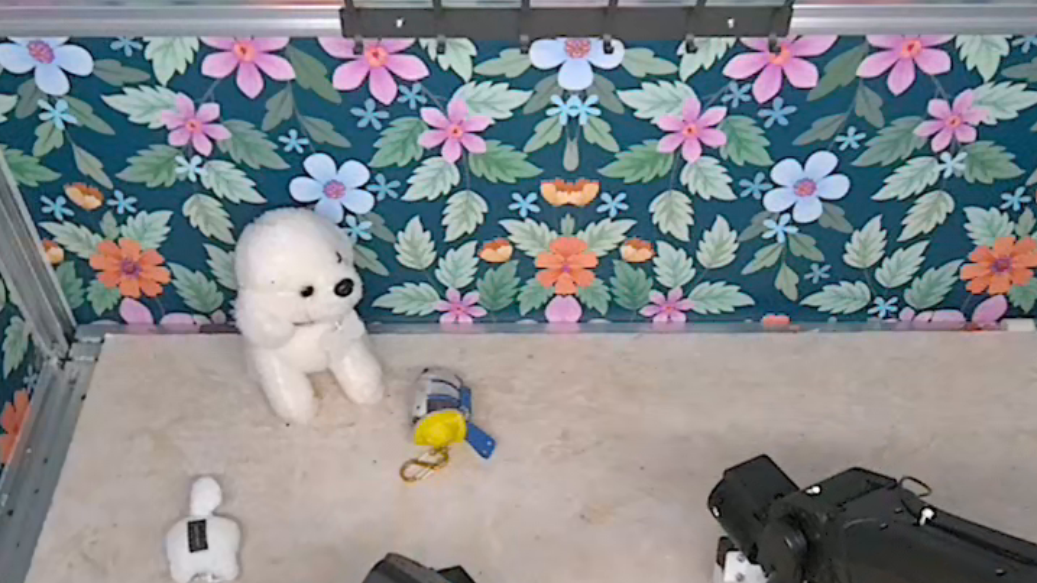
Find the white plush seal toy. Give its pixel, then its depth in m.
(298, 285), 1.032 m
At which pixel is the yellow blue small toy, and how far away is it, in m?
(438, 410), 1.099 m
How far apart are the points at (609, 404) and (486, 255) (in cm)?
21.9
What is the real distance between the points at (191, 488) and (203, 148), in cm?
34.7
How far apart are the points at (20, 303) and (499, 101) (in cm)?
59.6
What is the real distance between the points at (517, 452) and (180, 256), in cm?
43.9
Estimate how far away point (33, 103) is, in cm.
103.9
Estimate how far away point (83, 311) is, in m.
1.259
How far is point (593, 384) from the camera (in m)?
1.185
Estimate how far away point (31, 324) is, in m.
1.227
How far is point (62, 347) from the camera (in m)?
1.249
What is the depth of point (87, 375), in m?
1.207
